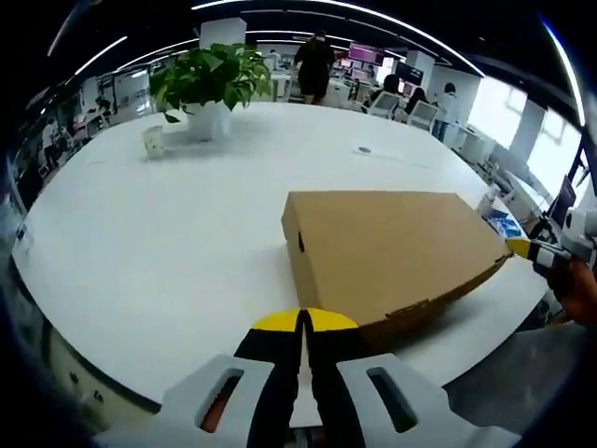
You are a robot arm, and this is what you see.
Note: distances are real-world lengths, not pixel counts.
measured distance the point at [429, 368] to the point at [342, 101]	3361 mm.
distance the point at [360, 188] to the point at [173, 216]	368 mm.
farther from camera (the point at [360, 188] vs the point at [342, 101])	The point at [342, 101].
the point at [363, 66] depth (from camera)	2588 mm.
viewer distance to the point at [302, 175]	408 mm.
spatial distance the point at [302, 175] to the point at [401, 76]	4021 mm.
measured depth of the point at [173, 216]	287 mm.
